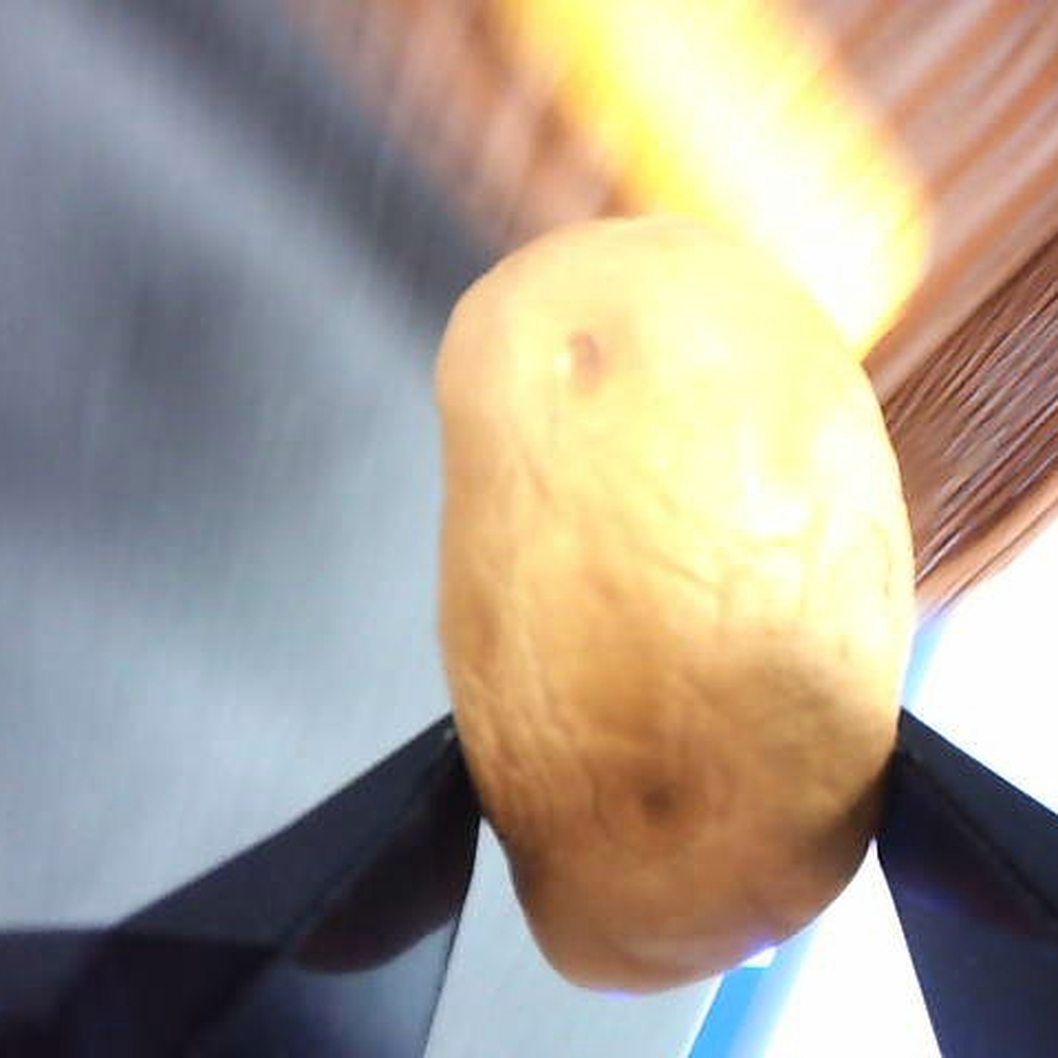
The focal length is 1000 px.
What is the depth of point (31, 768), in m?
0.259
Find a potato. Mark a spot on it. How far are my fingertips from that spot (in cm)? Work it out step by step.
Where the fingertips would meet: at (675, 732), depth ≈ 13.3 cm
Potato: at (671, 598), depth ≈ 10.0 cm
Forward = object depth - fingertip depth = 10.0 - 13.3 = -3.3 cm
Right of the fingertips ≈ 0.0 cm
Down from the fingertips ≈ -2.0 cm
Straight-line distance = √(forward² + right² + down²) = √((-3.3)² + 0.0² + (-2.0)²) = 3.9 cm
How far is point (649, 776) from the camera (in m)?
0.109
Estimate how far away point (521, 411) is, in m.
0.102
